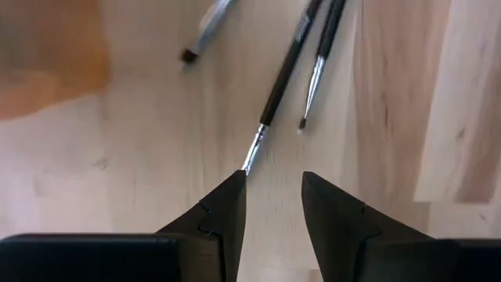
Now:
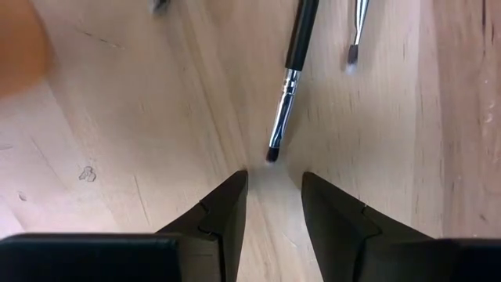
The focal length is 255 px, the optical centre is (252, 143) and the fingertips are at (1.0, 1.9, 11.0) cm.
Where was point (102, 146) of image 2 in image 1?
[118, 146]
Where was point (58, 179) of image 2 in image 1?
[76, 163]
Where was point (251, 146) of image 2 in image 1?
[226, 169]
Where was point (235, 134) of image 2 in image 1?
[216, 159]
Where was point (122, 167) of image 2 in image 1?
[128, 163]
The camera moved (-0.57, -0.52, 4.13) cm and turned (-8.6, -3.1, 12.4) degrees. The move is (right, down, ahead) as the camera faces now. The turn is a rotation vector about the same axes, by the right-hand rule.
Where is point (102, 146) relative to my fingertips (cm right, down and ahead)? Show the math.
Match in image 1: (118, 146)
Lens distortion: small
Without the rotation = (118, 146) rotated by (8.6, 3.1, -12.4) degrees = (134, 135)
Disparity in x = 134 - 102 = 32 px
Pixels from centre = 134 - 252 = -118 px
Depth = (focal length * move right - pixels from centre * move ahead) / disparity = (255 * (-0.57) - (-118) * 4.13) / 32 = (-145.35 - (-487.34)) / 32 = 341.99 / 32 = 10.7 cm
Right of the camera = (x - centre x) * depth / focal length = (102 - 252) * 10.7 / 255 = -6.3 cm
Down from the camera = (y - centre y) * depth / focal length = (146 - 143) * 10.7 / 255 = 0.1 cm
Offset = (right, down, depth) - fingertips = (-6.3, 0.1, 10.7) - (1.0, 1.9, 11.0) = (-7.3, -1.8, -0.3) cm
Between the fingers? no
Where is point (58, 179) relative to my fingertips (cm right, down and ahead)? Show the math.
Match in image 1: (76, 163)
Lens distortion: small
Without the rotation = (76, 163) rotated by (8.6, 3.1, -12.4) degrees = (101, 159)
Disparity in x = 101 - 58 = 43 px
Pixels from centre = 101 - 252 = -151 px
Depth = (focal length * move right - pixels from centre * move ahead) / disparity = (255 * (-0.57) - (-151) * 4.13) / 43 = (-145.35 - (-623.63)) / 43 = 478.28 / 43 = 11.1 cm
Right of the camera ~ -8.6 cm
Down from the camera ~ 1.6 cm
Offset = (right, down, depth) - fingertips = (-8.6, 1.6, 11.1) - (1.0, 1.9, 11.0) = (-9.6, -0.3, 0.1) cm
Between the fingers? no
